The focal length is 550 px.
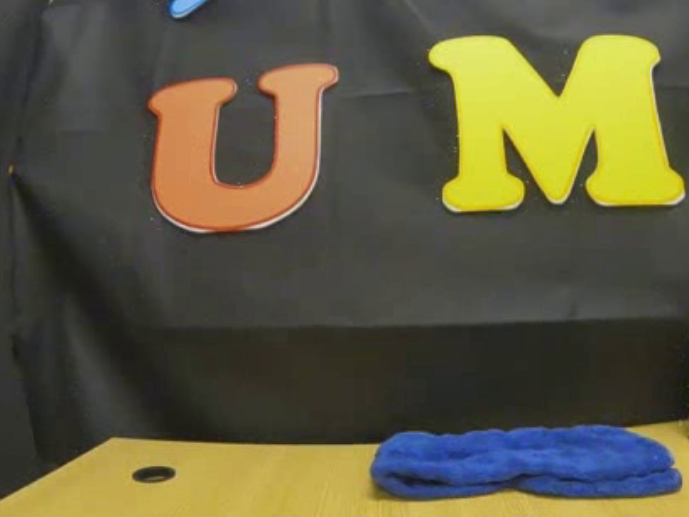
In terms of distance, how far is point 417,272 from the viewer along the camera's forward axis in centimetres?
67.2

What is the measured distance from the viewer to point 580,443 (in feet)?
1.682

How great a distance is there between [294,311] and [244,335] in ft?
0.258

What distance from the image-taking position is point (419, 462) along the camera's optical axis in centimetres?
49.3

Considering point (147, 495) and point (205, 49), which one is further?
point (205, 49)

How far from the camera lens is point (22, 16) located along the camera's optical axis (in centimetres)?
81.9

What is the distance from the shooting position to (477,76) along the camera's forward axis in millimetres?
694

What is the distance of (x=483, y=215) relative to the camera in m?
0.667

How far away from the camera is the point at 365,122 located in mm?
721

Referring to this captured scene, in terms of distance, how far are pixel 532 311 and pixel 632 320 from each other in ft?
0.437

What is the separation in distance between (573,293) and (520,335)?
9.1cm

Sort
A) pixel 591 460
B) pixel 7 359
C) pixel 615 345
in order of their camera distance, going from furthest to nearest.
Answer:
pixel 7 359 > pixel 615 345 > pixel 591 460

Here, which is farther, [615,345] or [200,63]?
[200,63]

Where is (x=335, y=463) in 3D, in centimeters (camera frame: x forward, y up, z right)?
(59.8, -27.6, -1.2)

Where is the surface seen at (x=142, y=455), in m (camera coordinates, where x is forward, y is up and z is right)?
(0.638, -0.290, -0.272)

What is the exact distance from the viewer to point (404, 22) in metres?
0.731

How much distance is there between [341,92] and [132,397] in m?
0.592

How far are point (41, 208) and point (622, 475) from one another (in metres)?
0.921

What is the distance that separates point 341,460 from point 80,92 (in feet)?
2.600

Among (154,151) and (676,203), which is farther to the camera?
(154,151)

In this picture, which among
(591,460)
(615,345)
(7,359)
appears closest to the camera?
(591,460)

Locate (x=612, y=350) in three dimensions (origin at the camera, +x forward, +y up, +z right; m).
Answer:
(0.613, -0.124, 0.339)

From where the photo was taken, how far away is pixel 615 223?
2.064 ft
